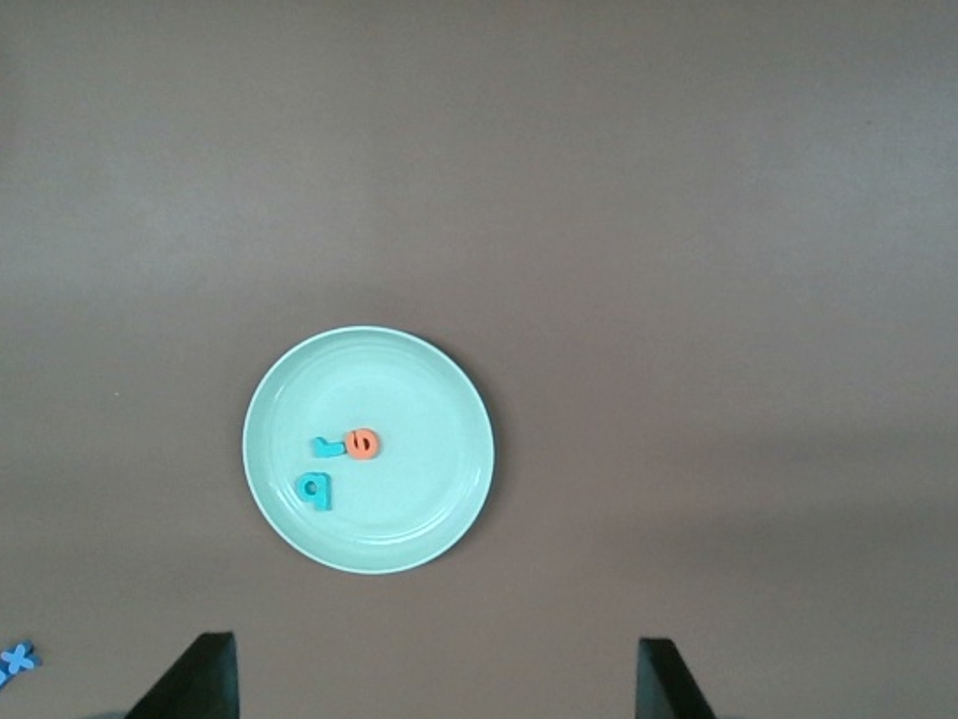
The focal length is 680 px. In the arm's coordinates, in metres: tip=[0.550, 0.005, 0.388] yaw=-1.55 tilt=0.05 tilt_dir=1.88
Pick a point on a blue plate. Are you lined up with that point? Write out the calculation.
Blue plate: pixel (404, 503)
Where the gripper would land: (492, 416)
Offset right in the image: about -0.073 m
Offset up in the image: about -0.070 m
Image right, in the arm's axes = (cos(yaw), sin(yaw)) = (cos(-1.55), sin(-1.55)) = (0.021, -1.000)
Image up, in the arm's axes = (-sin(yaw), cos(yaw)) = (1.000, 0.021)
Move = offset right * image right + offset up * image up = -0.073 * (0.021, -1.000) + (-0.070) * (1.000, 0.021) = (-0.072, 0.072) m
Goal = tip + move = (0.550, 0.005) + (-0.072, 0.072) = (0.478, 0.077) m
Length of the move = sqrt((-0.072)^2 + 0.072^2) = 0.102 m
Lined up (within 0.02 m)? 0.102 >= 0.02, so no
